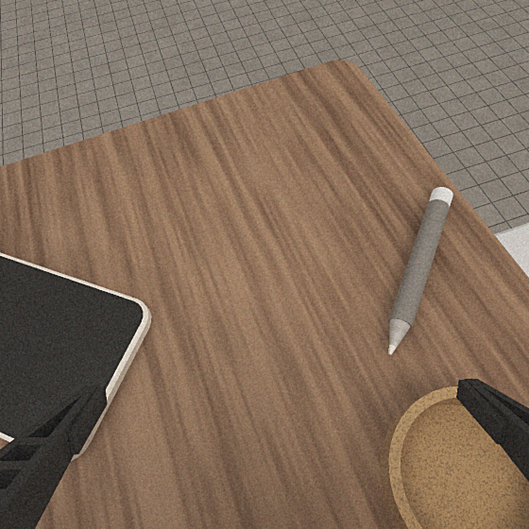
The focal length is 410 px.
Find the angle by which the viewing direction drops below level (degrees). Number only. 61
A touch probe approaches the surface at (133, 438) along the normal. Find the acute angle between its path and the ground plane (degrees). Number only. 90
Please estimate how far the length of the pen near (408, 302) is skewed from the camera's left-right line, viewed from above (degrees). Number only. 65
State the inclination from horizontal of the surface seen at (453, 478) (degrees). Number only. 0
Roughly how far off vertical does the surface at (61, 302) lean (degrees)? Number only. 90
